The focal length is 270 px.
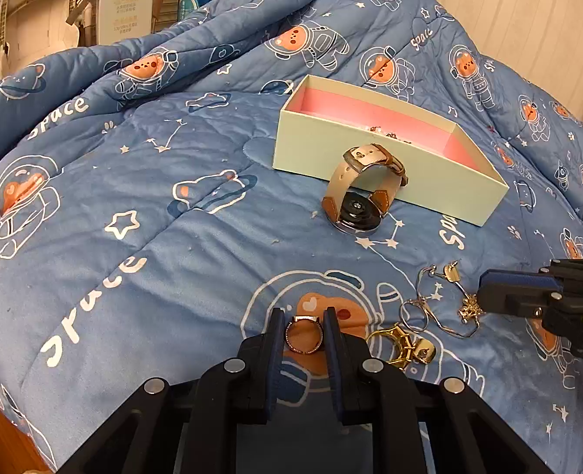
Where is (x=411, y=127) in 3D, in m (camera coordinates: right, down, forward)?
(0.149, -0.139, 0.291)

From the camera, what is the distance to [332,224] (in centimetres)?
17.1

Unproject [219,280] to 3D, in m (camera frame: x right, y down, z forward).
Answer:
(-0.035, 0.021, 0.124)

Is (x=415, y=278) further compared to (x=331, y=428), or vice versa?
(x=415, y=278)

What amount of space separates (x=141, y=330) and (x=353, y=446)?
0.326 ft

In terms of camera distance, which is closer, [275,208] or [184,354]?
[184,354]

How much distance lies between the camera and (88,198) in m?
0.139

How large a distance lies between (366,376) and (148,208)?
5.82 inches

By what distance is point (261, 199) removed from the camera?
0.175m

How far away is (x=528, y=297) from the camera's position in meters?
0.097

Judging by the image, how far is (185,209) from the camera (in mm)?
155

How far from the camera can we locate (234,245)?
0.465ft

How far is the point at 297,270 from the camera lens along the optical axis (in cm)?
13.8

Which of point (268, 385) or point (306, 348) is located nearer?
point (268, 385)

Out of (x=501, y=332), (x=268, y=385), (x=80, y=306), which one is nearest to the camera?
(x=268, y=385)

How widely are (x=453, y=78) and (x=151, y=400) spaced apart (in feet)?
1.854

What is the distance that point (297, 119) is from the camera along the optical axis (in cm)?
17.3

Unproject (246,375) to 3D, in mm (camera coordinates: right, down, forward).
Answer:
(-14, 43, 75)

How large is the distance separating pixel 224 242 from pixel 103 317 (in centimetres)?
7.5

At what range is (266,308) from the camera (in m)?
0.119

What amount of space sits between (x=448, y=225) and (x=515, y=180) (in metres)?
0.248

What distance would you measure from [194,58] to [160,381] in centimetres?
33.7

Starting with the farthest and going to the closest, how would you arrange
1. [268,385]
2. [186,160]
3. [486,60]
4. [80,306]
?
[486,60]
[186,160]
[80,306]
[268,385]
